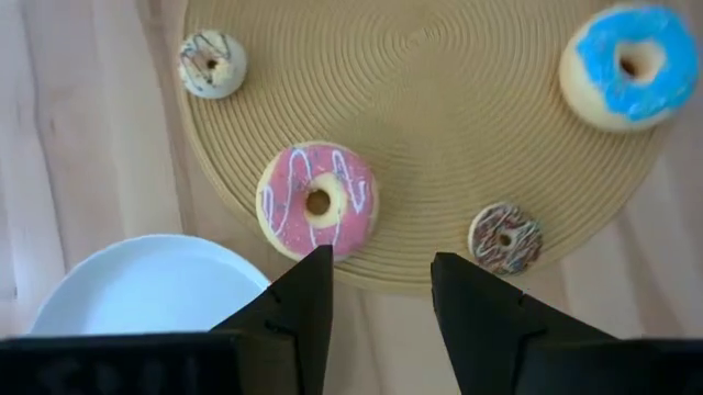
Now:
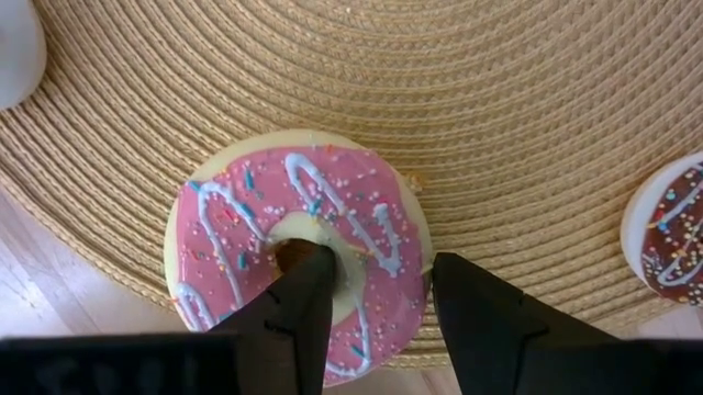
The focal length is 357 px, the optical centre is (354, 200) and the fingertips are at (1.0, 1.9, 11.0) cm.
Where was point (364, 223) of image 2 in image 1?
[353, 186]
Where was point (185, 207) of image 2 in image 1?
[285, 155]
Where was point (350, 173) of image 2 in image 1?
[355, 165]
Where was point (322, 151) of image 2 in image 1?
[348, 153]
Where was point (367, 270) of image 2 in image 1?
[348, 207]
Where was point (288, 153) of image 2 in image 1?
[335, 149]
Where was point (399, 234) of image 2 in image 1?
[365, 196]
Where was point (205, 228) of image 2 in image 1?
[289, 165]
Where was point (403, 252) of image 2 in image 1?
[365, 205]
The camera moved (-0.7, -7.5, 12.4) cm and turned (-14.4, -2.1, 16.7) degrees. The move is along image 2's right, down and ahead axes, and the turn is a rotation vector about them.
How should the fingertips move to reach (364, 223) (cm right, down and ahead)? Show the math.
Same point in image 1: (353, 186)
Lens distortion: small
With the camera's turn undone = (353, 186) rotated by (14.4, 2.1, -16.7) degrees = (349, 94)
Shift in y = 94 - 223 = -129 px
Pixels from centre = 94 - 200 = -106 px
Depth = (focal length * move down - pixels from centre * move ahead) / shift = (357 * (-7.5) - (-106) * 12.4) / (-129) = (-2677.5 - (-1314.4)) / (-129) = -1363.1 / (-129) = 10.6 cm
Right of the camera = (x - centre x) * depth / focal length = (364 - 354) * 10.6 / 357 = 0.3 cm
Down from the camera = (y - centre y) * depth / focal length = (223 - 200) * 10.6 / 357 = 0.7 cm
Offset = (right, down, depth) - fingertips = (0.3, 0.7, 10.6) - (1.0, 1.9, 11.0) = (-0.7, -1.2, -0.4) cm
Is that point where the fingertips would close? maybe
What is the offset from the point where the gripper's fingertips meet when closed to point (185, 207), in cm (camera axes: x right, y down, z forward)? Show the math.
Same point in image 1: (285, 155)
Lens distortion: small
With the camera's turn undone = (285, 155) rotated by (14.4, 2.1, -16.7) degrees = (271, 83)
Shift in y = 83 - 207 = -124 px
Pixels from centre = 83 - 200 = -117 px
Depth = (focal length * move down - pixels from centre * move ahead) / shift = (357 * (-7.5) - (-117) * 12.4) / (-124) = (-2677.5 - (-1450.8)) / (-124) = -1226.7 / (-124) = 9.9 cm
Right of the camera = (x - centre x) * depth / focal length = (185 - 354) * 9.9 / 357 = -4.7 cm
Down from the camera = (y - centre y) * depth / focal length = (207 - 200) * 9.9 / 357 = 0.2 cm
Offset = (right, down, depth) - fingertips = (-4.7, 0.2, 9.9) - (1.0, 1.9, 11.0) = (-5.7, -1.7, -1.1) cm
Is that point where the fingertips would close? no
